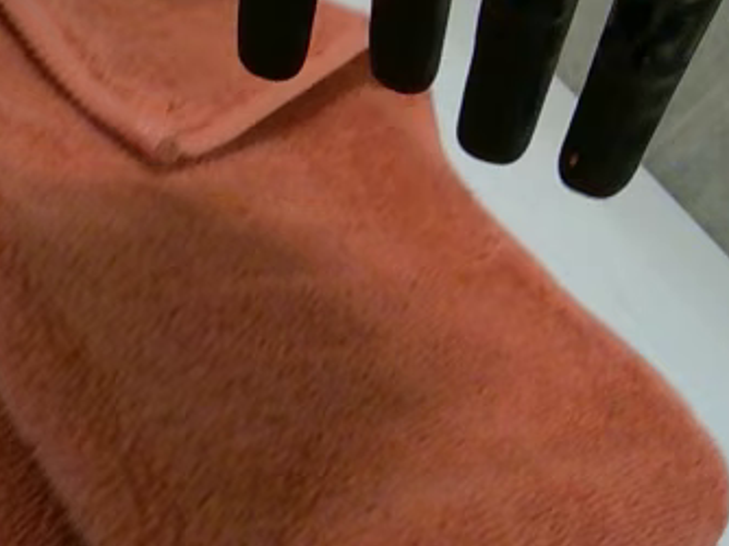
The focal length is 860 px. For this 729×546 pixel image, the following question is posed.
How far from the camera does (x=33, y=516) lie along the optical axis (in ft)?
0.436

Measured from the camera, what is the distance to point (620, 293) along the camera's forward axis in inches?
17.24

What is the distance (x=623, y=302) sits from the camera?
0.430 metres

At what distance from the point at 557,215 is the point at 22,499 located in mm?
366

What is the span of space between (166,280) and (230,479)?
0.044m

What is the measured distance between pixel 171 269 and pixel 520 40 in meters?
0.077

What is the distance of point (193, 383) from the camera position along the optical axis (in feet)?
0.499

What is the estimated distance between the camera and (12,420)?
14.0 centimetres

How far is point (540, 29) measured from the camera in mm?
136

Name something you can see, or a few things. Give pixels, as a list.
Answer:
- towel [300,440]

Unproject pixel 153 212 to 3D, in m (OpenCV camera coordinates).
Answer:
(-0.045, -0.013, 0.183)

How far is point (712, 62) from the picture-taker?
2.174 feet

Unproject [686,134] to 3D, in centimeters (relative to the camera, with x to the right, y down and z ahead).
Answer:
(23.2, -9.9, 67.5)

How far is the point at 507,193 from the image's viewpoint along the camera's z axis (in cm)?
43.6
